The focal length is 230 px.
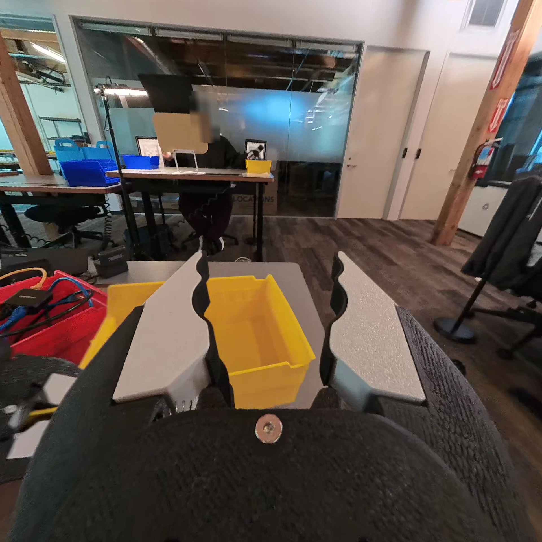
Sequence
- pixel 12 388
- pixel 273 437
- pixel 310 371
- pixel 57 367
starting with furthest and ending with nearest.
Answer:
pixel 310 371
pixel 57 367
pixel 12 388
pixel 273 437

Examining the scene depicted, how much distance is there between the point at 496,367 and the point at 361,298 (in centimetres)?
183.8

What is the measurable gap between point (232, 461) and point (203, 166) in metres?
2.521

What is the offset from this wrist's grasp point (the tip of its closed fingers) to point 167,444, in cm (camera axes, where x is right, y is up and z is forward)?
(-2.1, -5.0, -10.6)

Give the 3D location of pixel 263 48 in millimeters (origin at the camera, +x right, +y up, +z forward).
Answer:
(-98, 3042, 3107)

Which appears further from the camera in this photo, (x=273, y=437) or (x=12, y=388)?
(x=12, y=388)

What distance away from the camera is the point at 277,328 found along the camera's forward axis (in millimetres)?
394

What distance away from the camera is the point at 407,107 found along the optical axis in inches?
137.70

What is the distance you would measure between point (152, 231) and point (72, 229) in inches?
38.31

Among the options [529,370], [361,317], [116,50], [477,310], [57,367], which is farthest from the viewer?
[116,50]

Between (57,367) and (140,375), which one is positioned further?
(57,367)

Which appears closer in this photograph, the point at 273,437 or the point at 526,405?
the point at 273,437

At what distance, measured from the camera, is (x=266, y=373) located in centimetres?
27.0

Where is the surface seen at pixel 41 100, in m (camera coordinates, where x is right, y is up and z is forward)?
(-3.281, 2.437, 3.253)

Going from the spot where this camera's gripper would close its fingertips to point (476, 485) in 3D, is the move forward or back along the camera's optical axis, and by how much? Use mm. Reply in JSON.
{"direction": "back", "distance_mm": 108}

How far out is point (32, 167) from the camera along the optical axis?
91.07 inches

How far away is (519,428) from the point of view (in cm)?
101.0

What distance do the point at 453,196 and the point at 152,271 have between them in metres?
3.504

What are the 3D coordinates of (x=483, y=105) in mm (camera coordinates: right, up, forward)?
(2300, 1788, 2456)

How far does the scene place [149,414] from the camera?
5.6 cm

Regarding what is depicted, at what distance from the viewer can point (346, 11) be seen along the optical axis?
2.922 meters

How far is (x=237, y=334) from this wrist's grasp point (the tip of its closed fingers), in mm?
330

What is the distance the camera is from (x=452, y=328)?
1528 mm

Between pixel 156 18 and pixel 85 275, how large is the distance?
3.908 m

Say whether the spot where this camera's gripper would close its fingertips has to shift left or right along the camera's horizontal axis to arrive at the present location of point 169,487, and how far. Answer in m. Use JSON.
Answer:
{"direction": "left", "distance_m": 0.019}

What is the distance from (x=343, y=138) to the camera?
3.658m
